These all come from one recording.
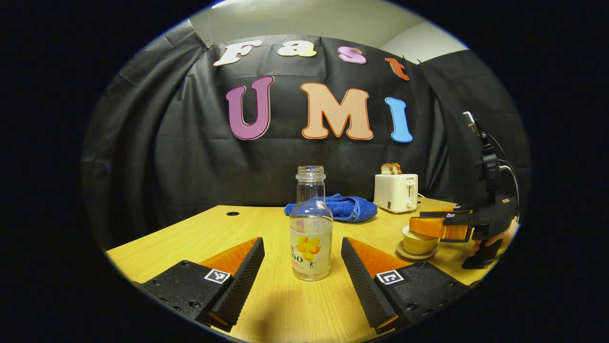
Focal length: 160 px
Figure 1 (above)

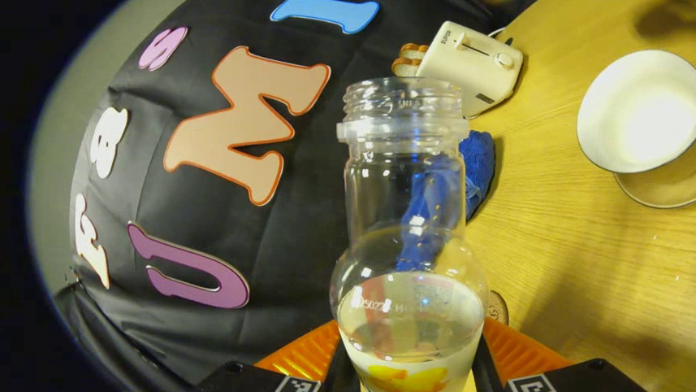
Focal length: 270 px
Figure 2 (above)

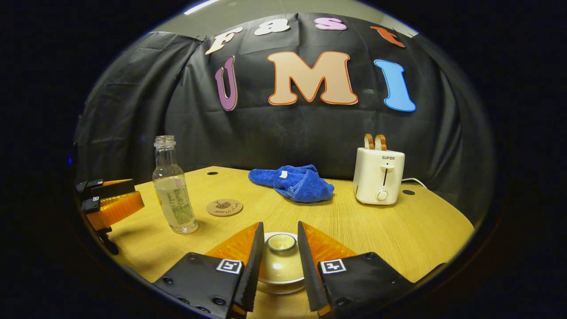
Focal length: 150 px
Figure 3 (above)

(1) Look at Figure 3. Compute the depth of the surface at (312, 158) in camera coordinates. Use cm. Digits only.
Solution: 63.4
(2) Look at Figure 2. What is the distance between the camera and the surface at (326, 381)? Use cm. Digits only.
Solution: 7.3
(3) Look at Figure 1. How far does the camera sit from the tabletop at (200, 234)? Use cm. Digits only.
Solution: 31.5
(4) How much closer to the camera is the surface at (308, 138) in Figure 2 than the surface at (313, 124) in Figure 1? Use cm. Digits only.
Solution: 9.4
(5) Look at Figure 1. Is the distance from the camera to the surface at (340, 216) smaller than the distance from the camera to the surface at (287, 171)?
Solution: yes
